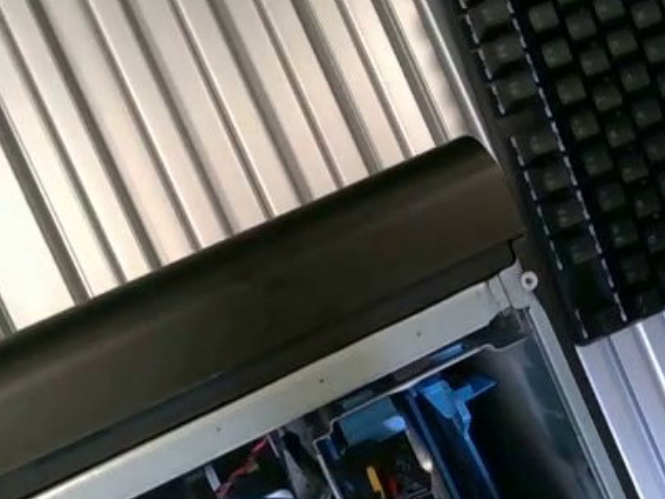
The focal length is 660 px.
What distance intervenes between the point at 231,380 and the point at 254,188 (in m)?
0.19

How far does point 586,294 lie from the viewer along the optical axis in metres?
0.33

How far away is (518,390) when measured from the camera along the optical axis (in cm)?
22.0

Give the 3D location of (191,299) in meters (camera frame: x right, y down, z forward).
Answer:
(-0.035, 0.012, 0.163)

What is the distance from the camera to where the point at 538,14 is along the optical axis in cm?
32.5

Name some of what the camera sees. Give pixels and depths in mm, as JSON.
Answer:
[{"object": "keyboard", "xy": [591, 85], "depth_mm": 332}]

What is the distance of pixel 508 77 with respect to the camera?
12.91 inches

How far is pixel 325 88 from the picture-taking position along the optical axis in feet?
1.14

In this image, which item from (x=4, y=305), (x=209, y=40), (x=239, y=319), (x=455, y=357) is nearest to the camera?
(x=239, y=319)

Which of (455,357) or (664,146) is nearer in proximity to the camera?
(455,357)

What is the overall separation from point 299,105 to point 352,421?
0.21 m

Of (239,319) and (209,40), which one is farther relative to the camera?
(209,40)

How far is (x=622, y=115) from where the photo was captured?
0.33m

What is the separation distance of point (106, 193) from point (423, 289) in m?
0.21

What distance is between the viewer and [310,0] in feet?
1.14

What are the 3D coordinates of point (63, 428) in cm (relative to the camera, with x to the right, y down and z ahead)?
(-6.5, 4.3, 15.6)

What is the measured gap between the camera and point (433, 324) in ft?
0.56

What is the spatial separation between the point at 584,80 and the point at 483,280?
203mm
